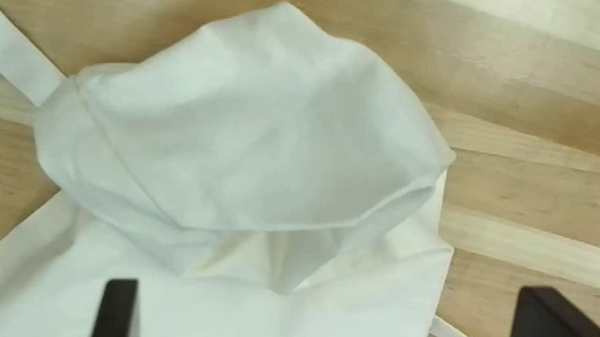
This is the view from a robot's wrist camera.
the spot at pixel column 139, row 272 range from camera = 36.7 cm
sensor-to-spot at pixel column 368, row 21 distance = 37.4 cm
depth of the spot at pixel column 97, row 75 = 31.1 cm
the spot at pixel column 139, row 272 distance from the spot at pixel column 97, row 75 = 11.5 cm
